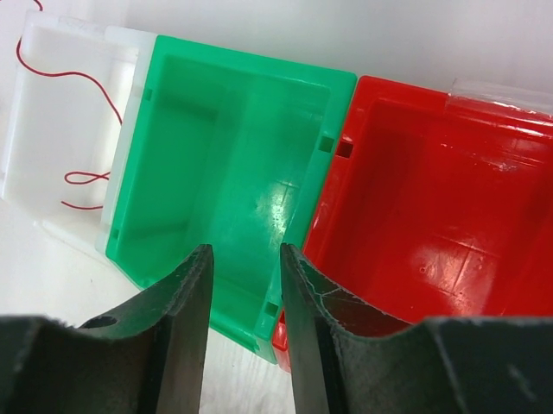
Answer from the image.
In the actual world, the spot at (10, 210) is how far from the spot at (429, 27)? ~42.7 centimetres
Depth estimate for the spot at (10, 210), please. ~38.4 centimetres
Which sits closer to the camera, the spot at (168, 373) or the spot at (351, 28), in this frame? the spot at (168, 373)
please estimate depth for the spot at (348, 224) ~25.2 centimetres
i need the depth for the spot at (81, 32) ~23.4 centimetres
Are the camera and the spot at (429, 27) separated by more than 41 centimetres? no
